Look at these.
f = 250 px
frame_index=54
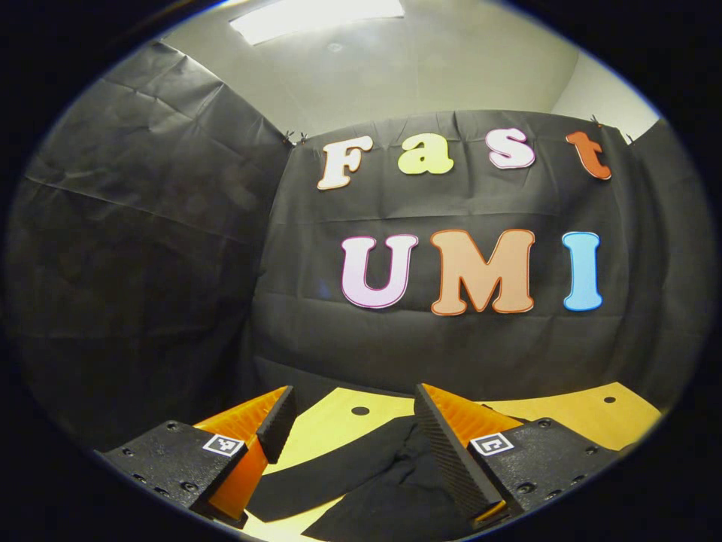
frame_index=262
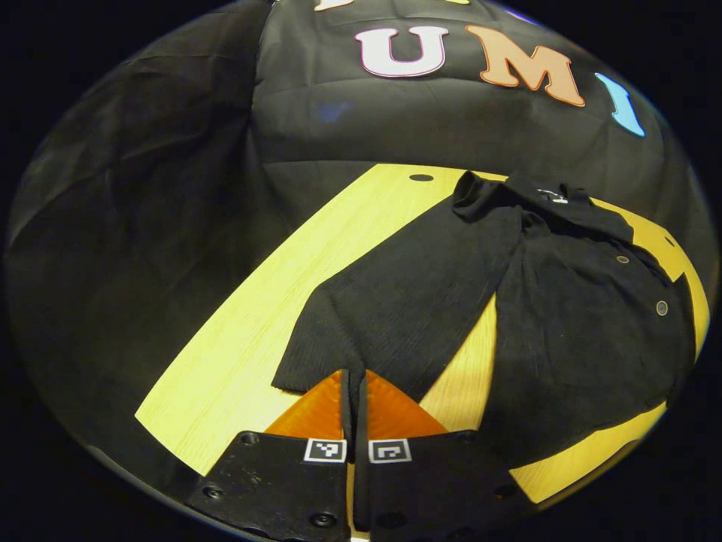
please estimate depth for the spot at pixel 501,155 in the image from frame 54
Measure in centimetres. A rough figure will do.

67 cm.

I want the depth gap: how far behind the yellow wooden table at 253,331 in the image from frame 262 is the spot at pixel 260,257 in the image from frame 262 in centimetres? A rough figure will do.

66 cm.

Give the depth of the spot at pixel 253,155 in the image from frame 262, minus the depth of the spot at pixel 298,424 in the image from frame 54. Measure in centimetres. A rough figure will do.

26 cm.

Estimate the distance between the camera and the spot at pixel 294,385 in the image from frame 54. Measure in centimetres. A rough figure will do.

86 cm.

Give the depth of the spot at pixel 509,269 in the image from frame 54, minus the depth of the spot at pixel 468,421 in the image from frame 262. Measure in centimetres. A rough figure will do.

54 cm.

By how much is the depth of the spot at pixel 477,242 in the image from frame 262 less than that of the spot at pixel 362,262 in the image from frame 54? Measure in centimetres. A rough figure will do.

65 cm.

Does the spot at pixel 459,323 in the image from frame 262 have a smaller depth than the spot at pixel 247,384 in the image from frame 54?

Yes.

